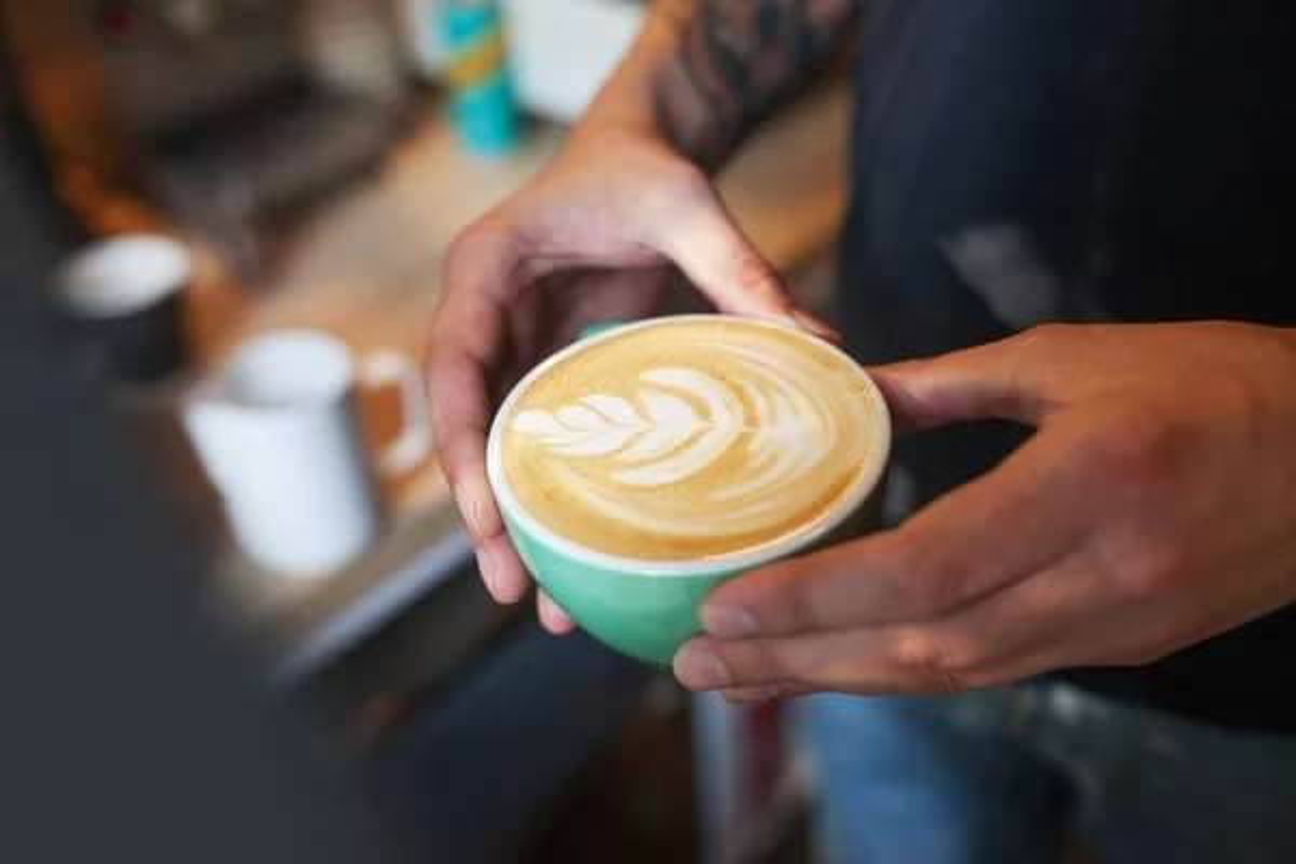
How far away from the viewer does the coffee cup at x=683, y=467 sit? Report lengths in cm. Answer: 53.2 centimetres
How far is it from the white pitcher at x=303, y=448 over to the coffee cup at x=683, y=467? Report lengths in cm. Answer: 21.5 centimetres
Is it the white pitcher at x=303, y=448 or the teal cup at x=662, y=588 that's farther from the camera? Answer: The white pitcher
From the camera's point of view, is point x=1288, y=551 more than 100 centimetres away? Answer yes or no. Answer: No
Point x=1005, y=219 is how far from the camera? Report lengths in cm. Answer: 64.3 centimetres
